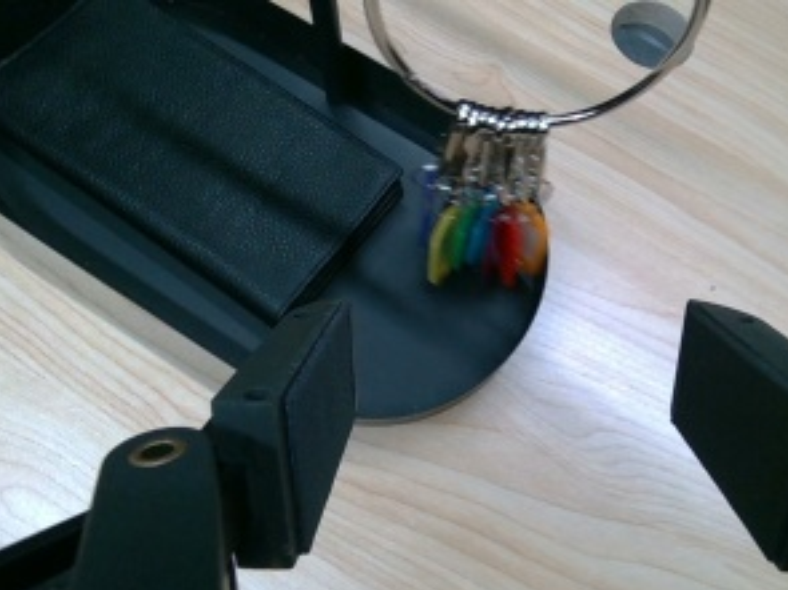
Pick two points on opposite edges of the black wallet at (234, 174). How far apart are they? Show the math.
Physical size ≈ 18.9 cm
Edge pixels: (38, 38), (349, 255)
Size in the image = √((349 - 38)² + (255 - 38)²) = 379 px
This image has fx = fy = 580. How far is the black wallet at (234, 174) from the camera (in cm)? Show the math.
Depth = focal length · physical size / size in the image = 580 · 18.9 / 379 = 28.9 cm
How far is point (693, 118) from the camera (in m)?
0.326
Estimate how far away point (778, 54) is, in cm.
34.5
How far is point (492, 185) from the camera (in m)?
0.235
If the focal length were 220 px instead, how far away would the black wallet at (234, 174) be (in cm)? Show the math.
Depth = focal length · physical size / size in the image = 220 · 18.9 / 379 = 11.0 cm
